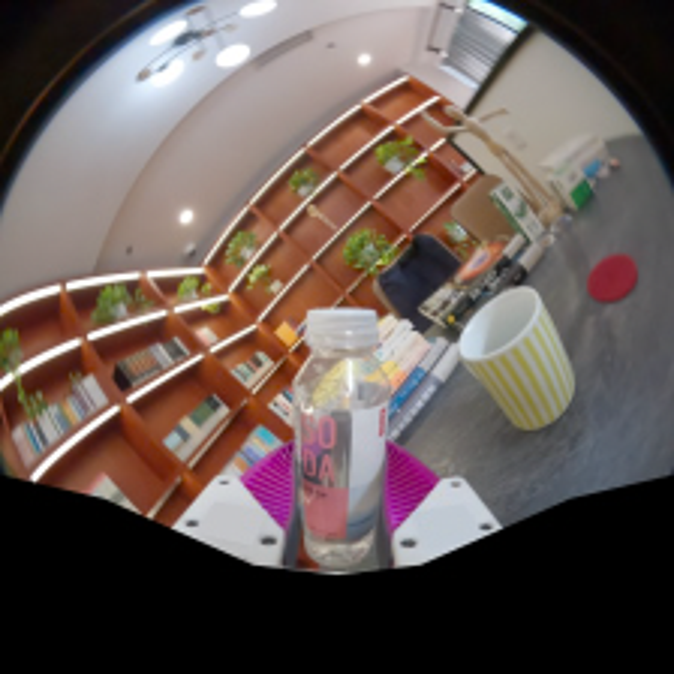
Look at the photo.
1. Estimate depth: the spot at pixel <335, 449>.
~0.3 ft
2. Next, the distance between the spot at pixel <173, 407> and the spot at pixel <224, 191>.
~6.3 ft
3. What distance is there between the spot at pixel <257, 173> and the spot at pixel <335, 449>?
~9.0 ft
